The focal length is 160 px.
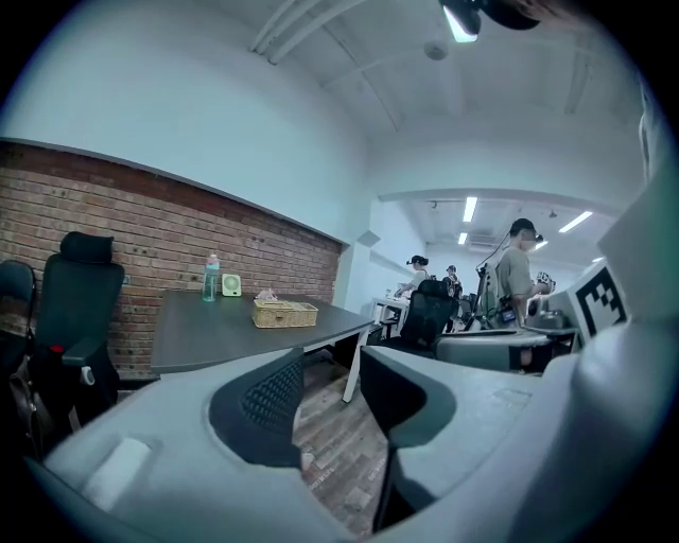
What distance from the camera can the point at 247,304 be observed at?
3.016 feet

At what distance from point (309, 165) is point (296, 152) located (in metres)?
0.175

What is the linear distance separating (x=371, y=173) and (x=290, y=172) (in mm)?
1316

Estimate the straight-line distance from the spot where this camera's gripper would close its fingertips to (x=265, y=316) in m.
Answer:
0.653

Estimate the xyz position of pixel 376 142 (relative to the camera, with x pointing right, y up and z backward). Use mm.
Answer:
(578, 1940, -2029)

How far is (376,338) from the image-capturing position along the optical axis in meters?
1.651

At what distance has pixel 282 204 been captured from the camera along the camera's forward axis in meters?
1.186

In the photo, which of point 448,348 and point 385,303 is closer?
point 448,348

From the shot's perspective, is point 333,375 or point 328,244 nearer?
point 333,375

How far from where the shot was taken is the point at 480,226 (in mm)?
3792

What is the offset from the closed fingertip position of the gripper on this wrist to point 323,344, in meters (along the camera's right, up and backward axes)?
(-0.078, -0.291, -0.589)

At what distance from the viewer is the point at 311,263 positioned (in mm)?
1698

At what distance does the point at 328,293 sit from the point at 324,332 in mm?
1229

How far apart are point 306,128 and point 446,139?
5.571 feet

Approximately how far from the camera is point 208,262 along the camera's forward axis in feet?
2.509

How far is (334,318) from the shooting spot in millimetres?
1031

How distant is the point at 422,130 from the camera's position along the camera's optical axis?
1619 mm

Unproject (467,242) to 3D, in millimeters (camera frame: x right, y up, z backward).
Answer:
(4682, 997, -4850)

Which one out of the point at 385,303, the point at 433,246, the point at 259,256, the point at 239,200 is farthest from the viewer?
the point at 433,246

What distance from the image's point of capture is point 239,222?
1.056 m

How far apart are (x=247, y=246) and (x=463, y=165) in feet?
7.610

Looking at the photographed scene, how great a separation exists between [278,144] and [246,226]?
2.317 ft

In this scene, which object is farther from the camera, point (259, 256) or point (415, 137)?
point (415, 137)

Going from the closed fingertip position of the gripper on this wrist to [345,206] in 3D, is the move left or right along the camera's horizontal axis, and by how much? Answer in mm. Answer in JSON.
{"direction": "right", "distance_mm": 77}

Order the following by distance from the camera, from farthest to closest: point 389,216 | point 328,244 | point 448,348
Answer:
point 389,216 > point 328,244 > point 448,348

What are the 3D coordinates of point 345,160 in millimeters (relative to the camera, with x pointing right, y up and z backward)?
(86, 1307, -1698)

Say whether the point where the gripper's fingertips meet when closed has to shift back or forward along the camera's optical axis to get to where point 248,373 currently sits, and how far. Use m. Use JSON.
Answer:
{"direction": "back", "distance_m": 0.050}
